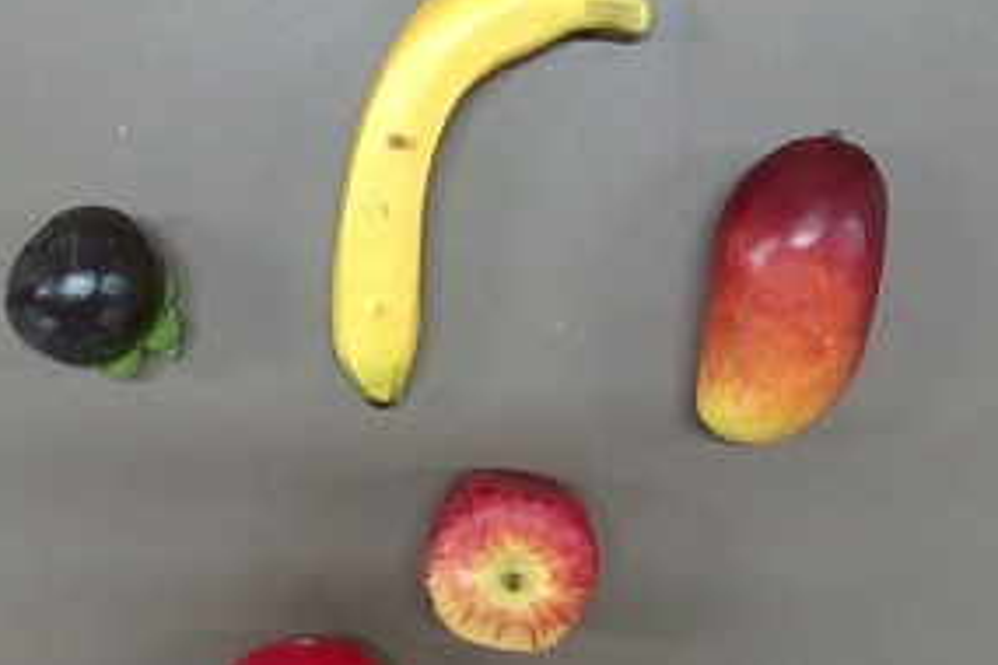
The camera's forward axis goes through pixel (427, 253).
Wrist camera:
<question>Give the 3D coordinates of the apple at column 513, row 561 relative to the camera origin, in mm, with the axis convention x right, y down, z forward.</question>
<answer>32, 114, 502</answer>
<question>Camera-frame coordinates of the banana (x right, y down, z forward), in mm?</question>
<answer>32, -93, 515</answer>
